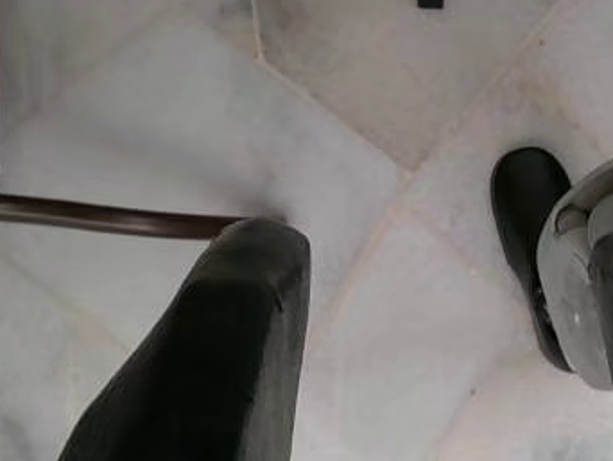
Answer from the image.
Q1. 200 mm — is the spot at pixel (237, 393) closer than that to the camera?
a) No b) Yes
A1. b

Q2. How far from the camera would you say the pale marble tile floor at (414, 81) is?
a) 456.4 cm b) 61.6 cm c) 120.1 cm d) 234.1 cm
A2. b

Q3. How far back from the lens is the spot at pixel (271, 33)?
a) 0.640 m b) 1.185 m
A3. a

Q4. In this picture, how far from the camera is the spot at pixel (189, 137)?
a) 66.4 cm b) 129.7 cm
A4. a

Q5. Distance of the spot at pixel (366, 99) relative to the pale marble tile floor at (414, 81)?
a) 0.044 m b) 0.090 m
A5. a

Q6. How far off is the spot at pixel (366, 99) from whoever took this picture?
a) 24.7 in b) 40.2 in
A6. a

